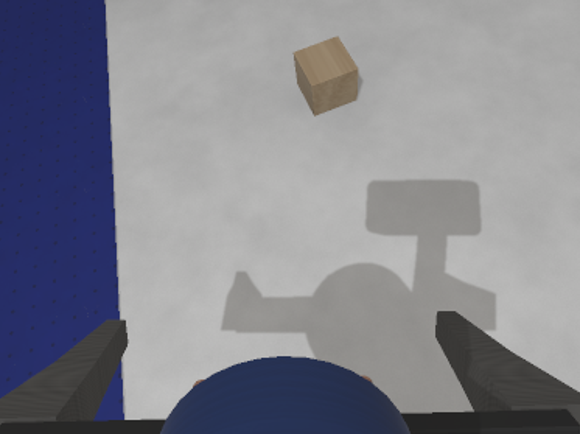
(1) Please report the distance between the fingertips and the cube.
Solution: 206 mm
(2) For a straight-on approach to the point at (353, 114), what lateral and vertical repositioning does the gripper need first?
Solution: right: 57 mm; up: 50 mm
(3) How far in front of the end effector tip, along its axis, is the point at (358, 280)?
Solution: 119 mm
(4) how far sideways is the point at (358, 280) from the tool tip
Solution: right: 50 mm
